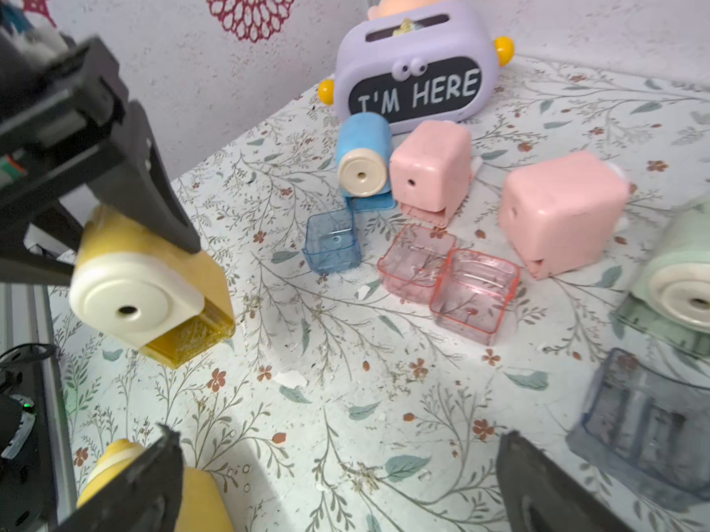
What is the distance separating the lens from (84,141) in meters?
0.129

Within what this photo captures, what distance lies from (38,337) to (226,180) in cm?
29.0

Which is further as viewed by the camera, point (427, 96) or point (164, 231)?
point (427, 96)

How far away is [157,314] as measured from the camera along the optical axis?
168 mm

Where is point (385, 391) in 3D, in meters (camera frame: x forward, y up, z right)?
(0.258, -0.091, 0.023)

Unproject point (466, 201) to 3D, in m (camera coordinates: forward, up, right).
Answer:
(0.360, 0.065, 0.119)

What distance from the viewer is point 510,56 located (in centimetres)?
41.4

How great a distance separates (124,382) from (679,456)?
42.7 cm

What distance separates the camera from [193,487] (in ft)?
0.692

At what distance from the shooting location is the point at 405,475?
0.732ft

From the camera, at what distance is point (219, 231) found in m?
0.416

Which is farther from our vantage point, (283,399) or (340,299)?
(340,299)

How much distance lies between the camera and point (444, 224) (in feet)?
1.110

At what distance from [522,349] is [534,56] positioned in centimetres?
47.2

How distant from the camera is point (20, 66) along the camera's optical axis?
122mm

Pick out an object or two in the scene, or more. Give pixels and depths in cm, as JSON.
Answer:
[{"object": "sharpener", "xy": [145, 291], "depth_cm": 15.8}]

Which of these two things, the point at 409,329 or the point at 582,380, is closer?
the point at 582,380

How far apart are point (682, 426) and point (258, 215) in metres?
0.414
